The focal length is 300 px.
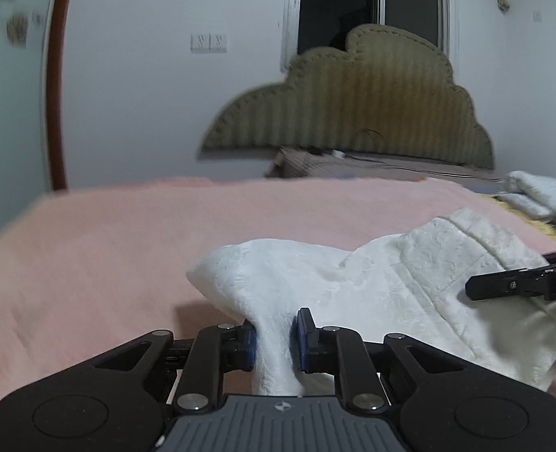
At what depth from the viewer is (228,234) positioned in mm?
447

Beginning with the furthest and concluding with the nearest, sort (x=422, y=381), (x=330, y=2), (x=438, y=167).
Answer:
(x=438, y=167) → (x=330, y=2) → (x=422, y=381)

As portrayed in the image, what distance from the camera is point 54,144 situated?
1172mm

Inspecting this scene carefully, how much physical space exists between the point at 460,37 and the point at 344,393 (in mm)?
2362

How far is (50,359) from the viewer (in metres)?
0.177

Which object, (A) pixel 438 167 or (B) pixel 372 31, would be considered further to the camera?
(A) pixel 438 167

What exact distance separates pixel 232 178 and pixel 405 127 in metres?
1.061

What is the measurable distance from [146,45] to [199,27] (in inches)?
10.70

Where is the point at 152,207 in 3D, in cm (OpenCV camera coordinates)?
(-23.1, -3.5, 51.6)

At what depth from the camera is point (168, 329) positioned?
245 mm

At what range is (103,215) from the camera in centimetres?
47.1

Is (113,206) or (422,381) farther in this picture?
(113,206)

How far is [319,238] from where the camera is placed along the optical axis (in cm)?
44.9

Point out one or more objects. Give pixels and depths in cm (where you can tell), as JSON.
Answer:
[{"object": "white pants", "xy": [366, 292]}, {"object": "olive headboard", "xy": [349, 106], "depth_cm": 149.2}]

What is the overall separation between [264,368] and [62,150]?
1.645m

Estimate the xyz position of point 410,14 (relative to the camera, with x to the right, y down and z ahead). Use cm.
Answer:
(83.0, -136.9, 141.9)

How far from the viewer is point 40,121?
1040mm

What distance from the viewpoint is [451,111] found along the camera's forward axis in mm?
1658
